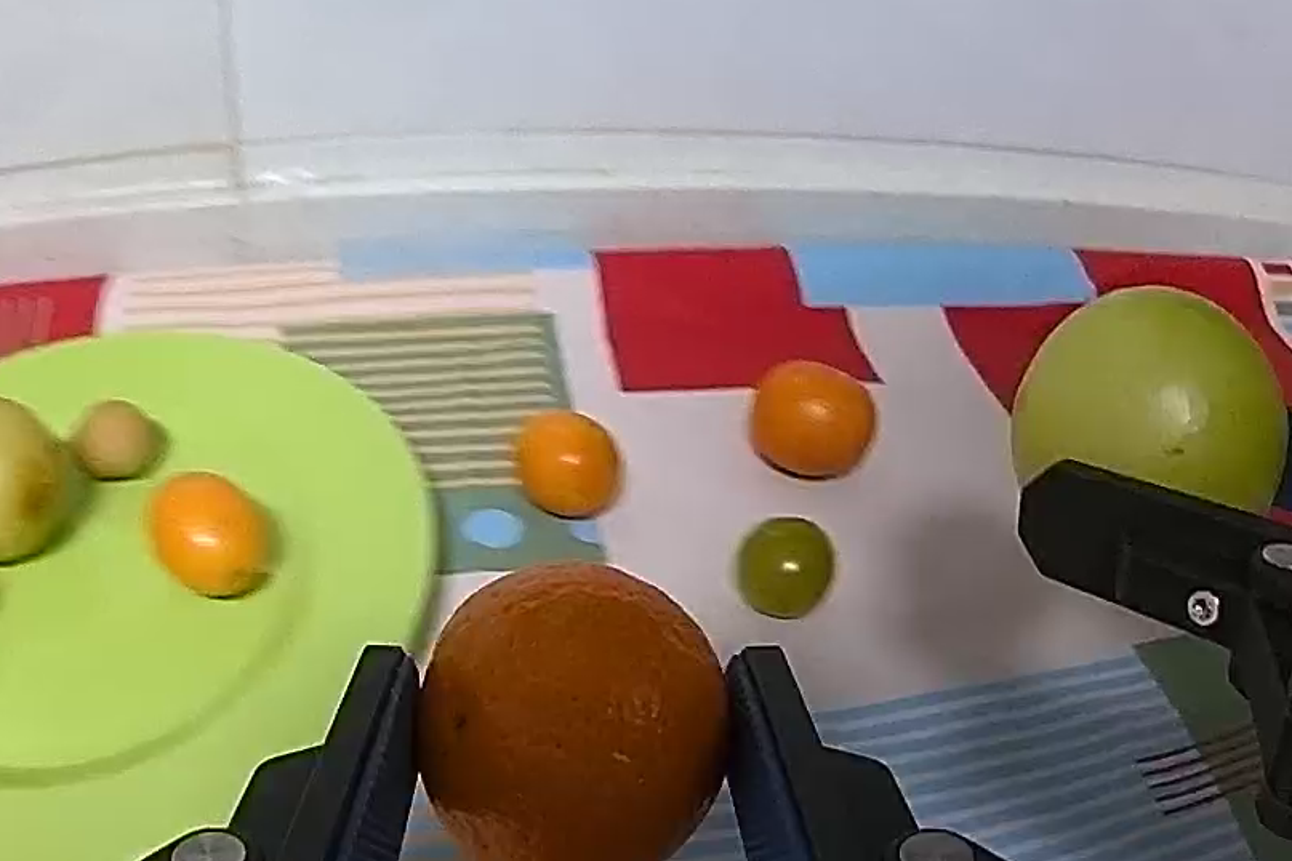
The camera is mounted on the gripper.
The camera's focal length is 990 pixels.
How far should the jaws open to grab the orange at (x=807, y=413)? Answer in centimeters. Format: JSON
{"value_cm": 4.2}
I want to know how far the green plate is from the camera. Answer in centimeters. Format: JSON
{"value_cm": 22.8}
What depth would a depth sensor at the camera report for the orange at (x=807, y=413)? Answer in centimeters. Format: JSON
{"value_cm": 30.9}
